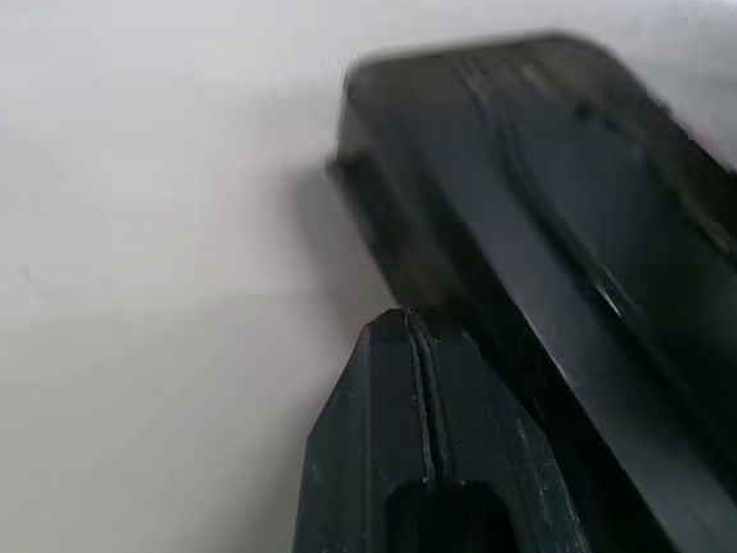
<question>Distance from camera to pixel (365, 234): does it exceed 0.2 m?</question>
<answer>no</answer>
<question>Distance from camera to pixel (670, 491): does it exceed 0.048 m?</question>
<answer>yes</answer>
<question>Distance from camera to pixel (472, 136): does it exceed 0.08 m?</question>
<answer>yes</answer>
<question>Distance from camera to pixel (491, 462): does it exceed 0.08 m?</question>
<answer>no</answer>
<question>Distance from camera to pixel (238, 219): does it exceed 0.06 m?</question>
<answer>yes</answer>
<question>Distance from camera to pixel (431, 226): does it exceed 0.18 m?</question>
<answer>no</answer>
